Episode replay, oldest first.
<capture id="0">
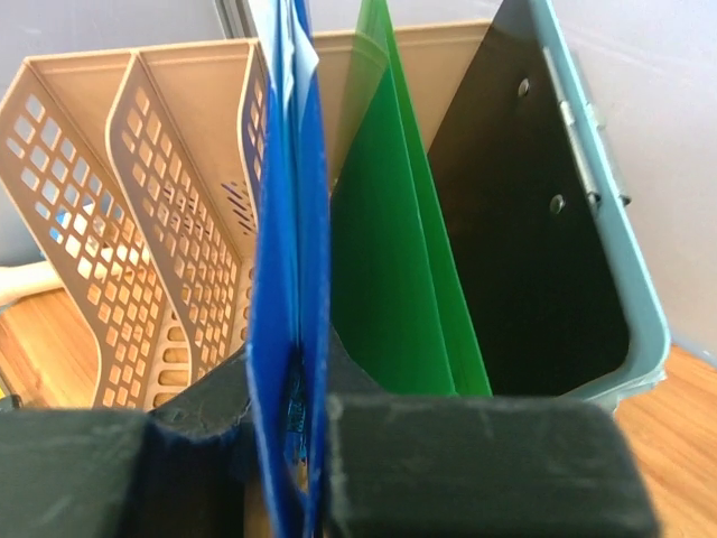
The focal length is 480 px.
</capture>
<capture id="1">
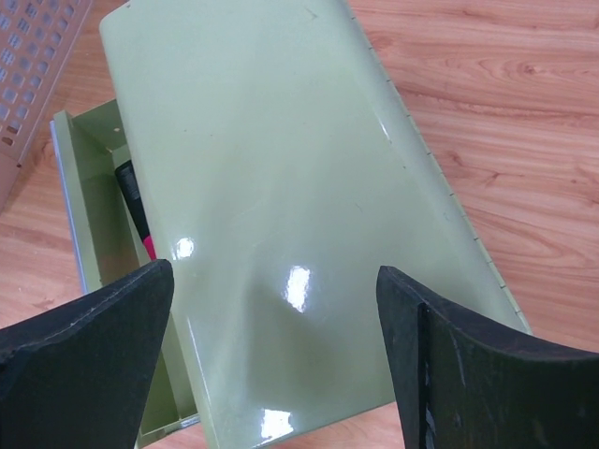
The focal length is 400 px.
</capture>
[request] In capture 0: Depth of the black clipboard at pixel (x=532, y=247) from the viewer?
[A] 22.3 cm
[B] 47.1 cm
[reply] A
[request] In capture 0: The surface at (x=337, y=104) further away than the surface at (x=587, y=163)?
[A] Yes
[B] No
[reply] A
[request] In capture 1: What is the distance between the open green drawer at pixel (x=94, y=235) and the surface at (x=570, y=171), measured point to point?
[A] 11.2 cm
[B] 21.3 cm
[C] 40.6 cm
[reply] C
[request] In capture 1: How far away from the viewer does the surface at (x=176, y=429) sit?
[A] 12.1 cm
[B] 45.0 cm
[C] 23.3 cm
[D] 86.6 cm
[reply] C
